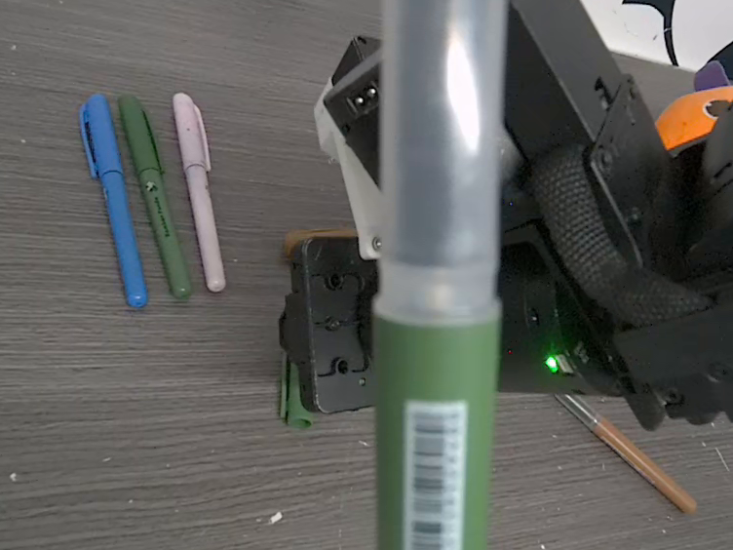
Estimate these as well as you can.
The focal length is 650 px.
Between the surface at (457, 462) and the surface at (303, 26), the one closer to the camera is the surface at (457, 462).
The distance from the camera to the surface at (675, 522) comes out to 0.390 metres.
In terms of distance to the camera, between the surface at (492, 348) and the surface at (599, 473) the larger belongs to the surface at (599, 473).
